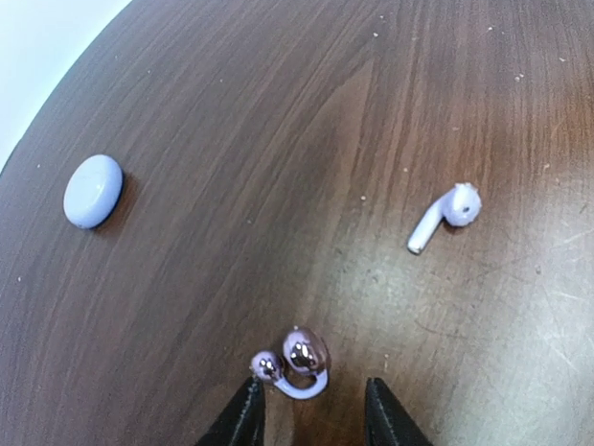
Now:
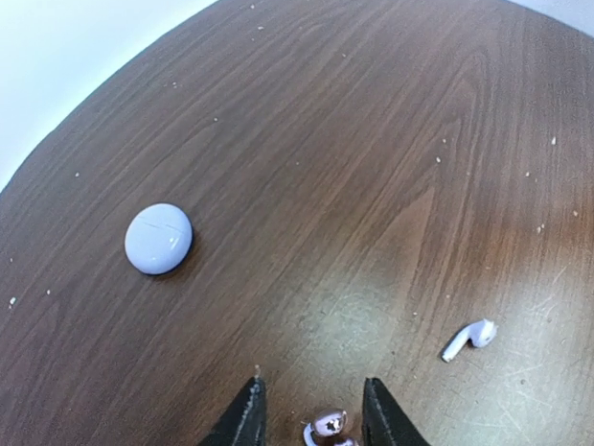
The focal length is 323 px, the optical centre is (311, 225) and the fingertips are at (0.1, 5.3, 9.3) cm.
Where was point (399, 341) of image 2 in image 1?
[345, 236]
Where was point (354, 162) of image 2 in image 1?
[280, 61]
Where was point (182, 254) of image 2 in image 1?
[114, 198]
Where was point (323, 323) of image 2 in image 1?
[251, 231]
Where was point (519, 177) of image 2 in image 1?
[480, 33]
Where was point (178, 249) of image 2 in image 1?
[107, 194]
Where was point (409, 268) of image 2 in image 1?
[349, 147]
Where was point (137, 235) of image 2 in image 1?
[72, 191]
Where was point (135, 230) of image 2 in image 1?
[71, 187]
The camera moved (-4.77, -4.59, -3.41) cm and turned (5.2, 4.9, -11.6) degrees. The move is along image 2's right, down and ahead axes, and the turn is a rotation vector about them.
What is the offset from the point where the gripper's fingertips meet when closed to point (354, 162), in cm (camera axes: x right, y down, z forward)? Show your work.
Same point in image 1: (280, 61)
Lens distortion: too large to triangulate
Estimated depth ≈ 23.0 cm
Right of the camera ≈ 3.2 cm
Down from the camera ≈ -4.6 cm
From the fingertips = (right, down, depth) − fingertips = (3.2, -4.6, 23.0) − (0.1, 5.3, 9.3) = (3.1, -9.9, 13.7) cm
Is that point where the fingertips would close? no
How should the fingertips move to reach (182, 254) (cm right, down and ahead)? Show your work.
Same point in image 1: (114, 198)
Lens distortion: too large to triangulate
Estimated depth ≈ 19.6 cm
Right of the camera ≈ -8.3 cm
Down from the camera ≈ 1.8 cm
From the fingertips = (right, down, depth) − fingertips = (-8.3, 1.8, 19.6) − (0.1, 5.3, 9.3) = (-8.4, -3.5, 10.3) cm
Is that point where the fingertips would close? no
